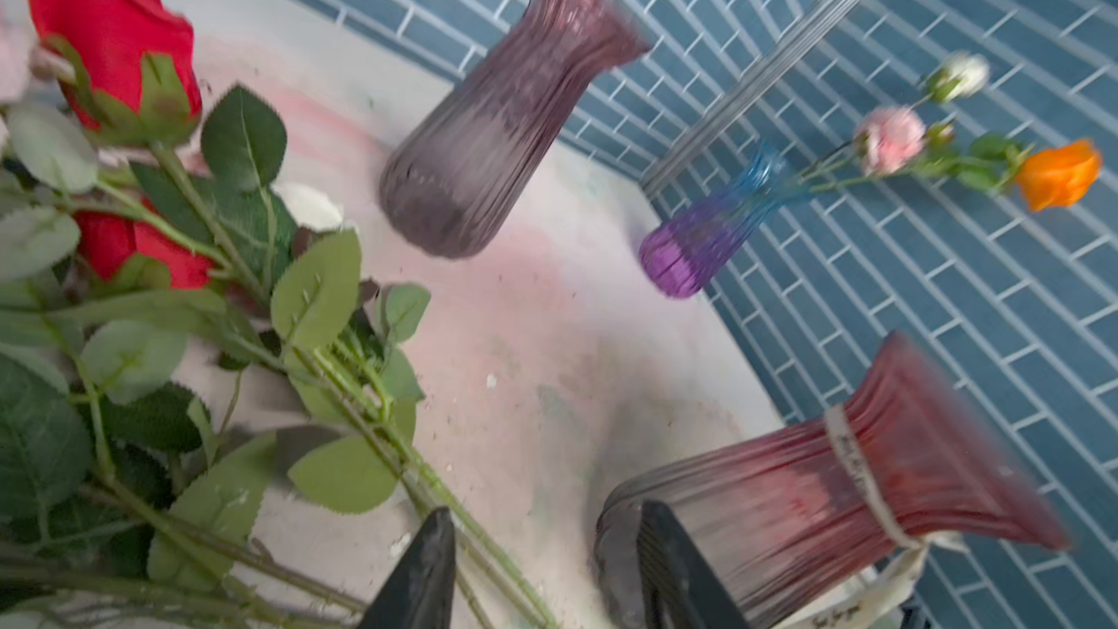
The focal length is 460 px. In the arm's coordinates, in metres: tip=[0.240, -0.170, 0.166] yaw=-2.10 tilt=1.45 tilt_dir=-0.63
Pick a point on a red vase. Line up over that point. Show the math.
Red vase: at (834, 498)
Spot straight below the gripper: below the picture
Offset right in the picture ~ 0.195 m
Offset up in the picture ~ 0.073 m
Picture right, in the arm's axes = (cos(yaw), sin(yaw)) = (cos(-2.10), sin(-2.10)) = (-0.505, -0.863)
Picture up, in the arm's axes = (-sin(yaw), cos(yaw)) = (0.863, -0.505)
Move = offset right * picture right + offset up * picture up = 0.195 * (-0.505, -0.863) + 0.073 * (0.863, -0.505) = (-0.035, -0.205) m
Goal = tip + move = (0.240, -0.170) + (-0.035, -0.205) = (0.205, -0.375) m
Length of the move = sqrt((-0.035)**2 + (-0.205)**2) = 0.208 m
Lined up before moving (within 0.02 m)? 0.208 >= 0.02, so no
